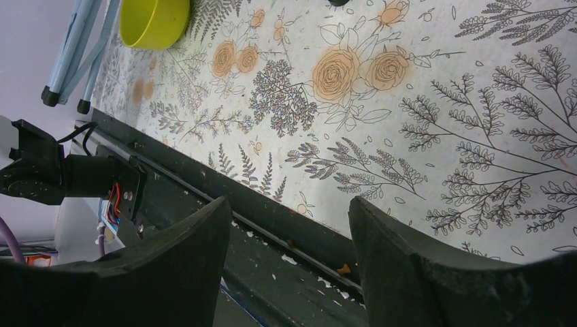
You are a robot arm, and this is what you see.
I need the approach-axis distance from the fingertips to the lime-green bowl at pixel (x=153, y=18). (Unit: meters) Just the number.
0.249
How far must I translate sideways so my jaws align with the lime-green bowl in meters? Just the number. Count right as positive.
-0.151
